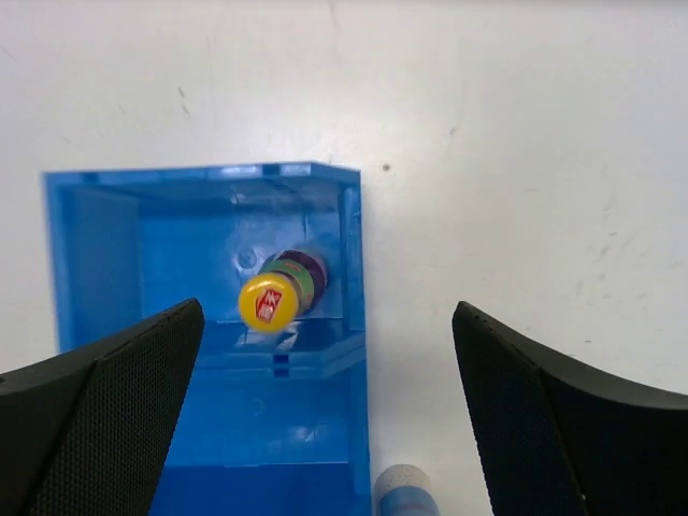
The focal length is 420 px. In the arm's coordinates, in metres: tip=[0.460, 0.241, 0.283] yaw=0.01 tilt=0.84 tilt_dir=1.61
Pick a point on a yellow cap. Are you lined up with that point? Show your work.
Yellow cap: at (269, 300)
Where the gripper would land if lowered vertically: (344, 271)
Error right in the picture ≈ -0.037 m
Error up in the picture ≈ -0.008 m
Picture right, in the arm's axes = (cos(yaw), sin(yaw)) = (cos(0.01), sin(0.01)) = (1.000, 0.010)
Picture up, in the arm's axes = (-sin(yaw), cos(yaw)) = (-0.010, 1.000)
Move = error right × picture right + error up × picture up = -0.037 × (1.000, 0.010) + (-0.008) × (-0.010, 1.000) = (-0.037, -0.008) m
Target = tip + move = (0.460, 0.241) + (-0.037, -0.008) = (0.423, 0.233) m
Distance to move = √((-0.037)² + (-0.008)²) = 0.038 m
Lined up (within 0.02 m)? 0.038 ≥ 0.02, so no
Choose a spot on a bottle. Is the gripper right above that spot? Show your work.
Bottle: at (290, 282)
Where the gripper would land if lowered vertically: (344, 271)
Error right in the picture ≈ -0.027 m
Error up in the picture ≈ 0.001 m
Picture right, in the arm's axes = (cos(yaw), sin(yaw)) = (cos(0.01), sin(0.01)) = (1.000, 0.010)
Picture up, in the arm's axes = (-sin(yaw), cos(yaw)) = (-0.010, 1.000)
Move = error right × picture right + error up × picture up = -0.027 × (1.000, 0.010) + 0.001 × (-0.010, 1.000) = (-0.027, 0.001) m
Target = tip + move = (0.460, 0.241) + (-0.027, 0.001) = (0.433, 0.242) m
Distance to move = √((-0.027)² + 0.001²) = 0.027 m
Lined up (within 0.02 m)? 0.027 ≥ 0.02, so no
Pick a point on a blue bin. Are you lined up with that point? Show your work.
Blue bin: at (271, 440)
Where the gripper would land if lowered vertically: (344, 271)
Error right in the picture ≈ -0.076 m
Error up in the picture ≈ -0.180 m
Picture right, in the arm's axes = (cos(yaw), sin(yaw)) = (cos(0.01), sin(0.01)) = (1.000, 0.010)
Picture up, in the arm's axes = (-sin(yaw), cos(yaw)) = (-0.010, 1.000)
Move = error right × picture right + error up × picture up = -0.076 × (1.000, 0.010) + (-0.180) × (-0.010, 1.000) = (-0.074, -0.181) m
Target = tip + move = (0.460, 0.241) + (-0.074, -0.181) = (0.386, 0.060) m
Distance to move = √((-0.074)² + (-0.181)²) = 0.196 m
Lined up (within 0.02 m)? 0.196 ≥ 0.02, so no
